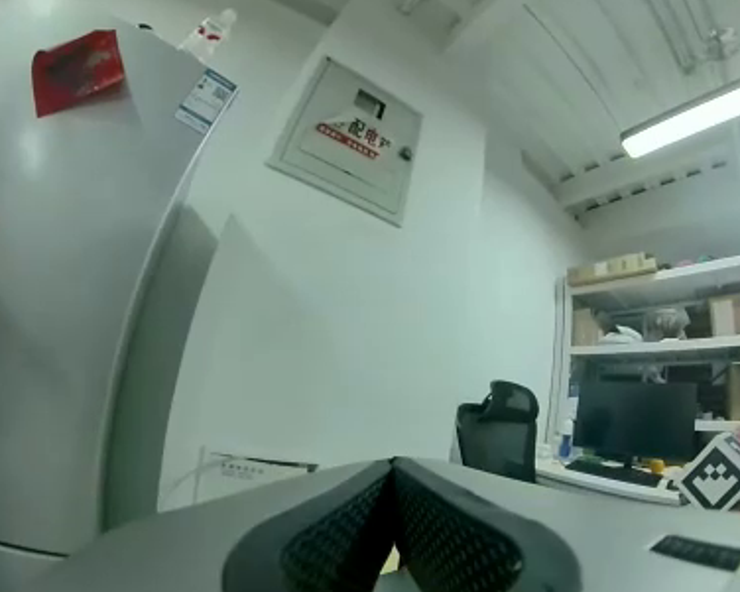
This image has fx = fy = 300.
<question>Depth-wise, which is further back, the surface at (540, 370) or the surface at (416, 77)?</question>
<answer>the surface at (540, 370)</answer>
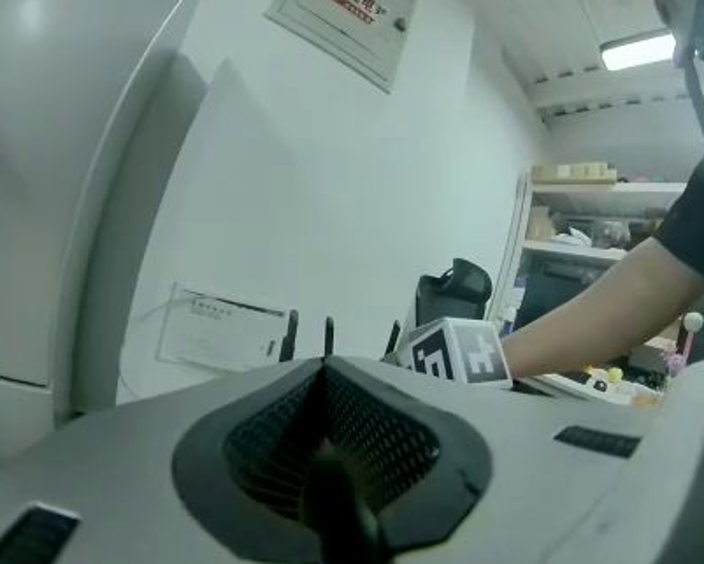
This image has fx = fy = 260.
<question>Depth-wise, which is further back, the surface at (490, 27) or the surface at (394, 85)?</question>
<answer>the surface at (490, 27)</answer>
